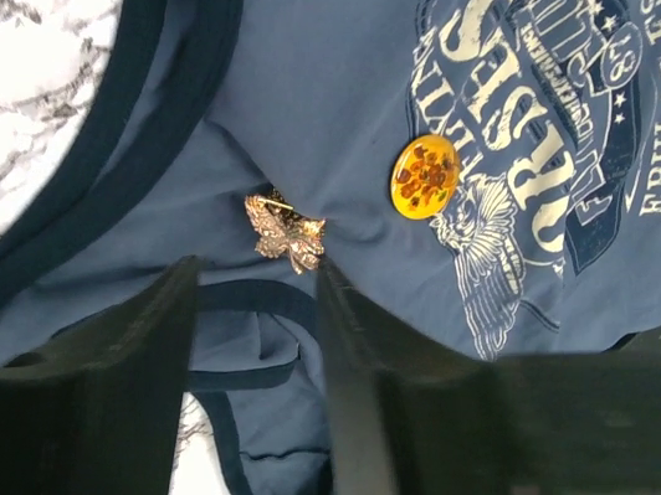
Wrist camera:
**Question:** Locate a badge and estimate the distance from the camera (metres).
**Answer:** (424, 175), 0.243 m

**Question:** Where in the image do you see a brooch, and how far from the camera (in metres)?
**Answer:** (285, 232), 0.205 m

